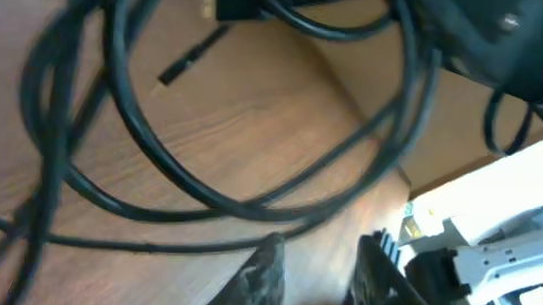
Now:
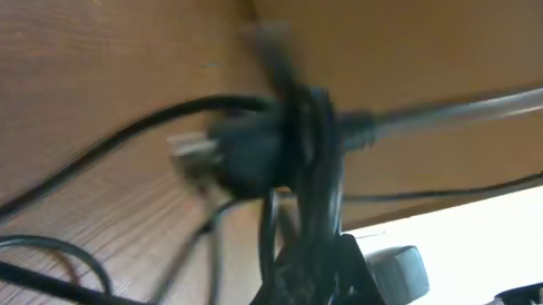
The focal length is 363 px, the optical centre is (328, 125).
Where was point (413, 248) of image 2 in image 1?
out of view
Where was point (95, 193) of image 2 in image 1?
[19, 158]
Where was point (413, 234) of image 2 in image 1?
out of view
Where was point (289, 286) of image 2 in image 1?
on the gripper
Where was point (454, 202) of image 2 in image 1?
out of view
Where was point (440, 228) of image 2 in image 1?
out of view
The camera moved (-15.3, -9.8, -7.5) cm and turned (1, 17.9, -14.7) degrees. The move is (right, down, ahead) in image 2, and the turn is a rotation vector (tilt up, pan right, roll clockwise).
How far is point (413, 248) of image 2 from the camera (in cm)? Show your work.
Same point in image 1: out of view, so can't triangulate
Depth ≈ 285.1 cm
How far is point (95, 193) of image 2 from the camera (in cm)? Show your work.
Same point in image 1: (19, 158)
Lens distortion: small
With the camera's turn undone = (19, 158) rotated by (-1, -17.9, 14.7) degrees = (-257, 46)
Shift in x = -257 - 95 = -352 px
Pixels from centre = -257 - 328 = -585 px
Depth = (focal length × move right - pixels from centre × move ahead) / shift = (363 × (-15.3) - (-585) × (-7.5)) / (-352) = (-5553.9 - 4387.5) / (-352) = -9941.4 / (-352) = 28.2 cm
